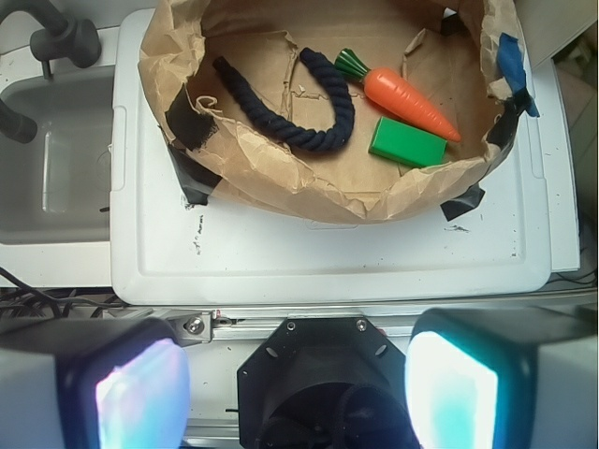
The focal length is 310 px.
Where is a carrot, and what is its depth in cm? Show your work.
Position in the image: (408, 103)
Edge pixels: (337, 58), (457, 131)
Size in the image = √((457 − 337)² + (131 − 58)²) = 140 px
Real size ≈ 12.1 cm
Distance from the camera = focal length × real size ÷ size in the image = 310 × 12.1 ÷ 140 = 26.8 cm
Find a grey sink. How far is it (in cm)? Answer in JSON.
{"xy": [51, 158], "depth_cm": 34.7}
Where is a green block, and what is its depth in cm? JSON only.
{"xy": [406, 142], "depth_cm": 26.1}
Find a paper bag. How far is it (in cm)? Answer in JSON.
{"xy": [308, 192], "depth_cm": 15.9}
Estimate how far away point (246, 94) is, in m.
0.272
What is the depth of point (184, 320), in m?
0.271
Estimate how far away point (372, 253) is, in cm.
27.5
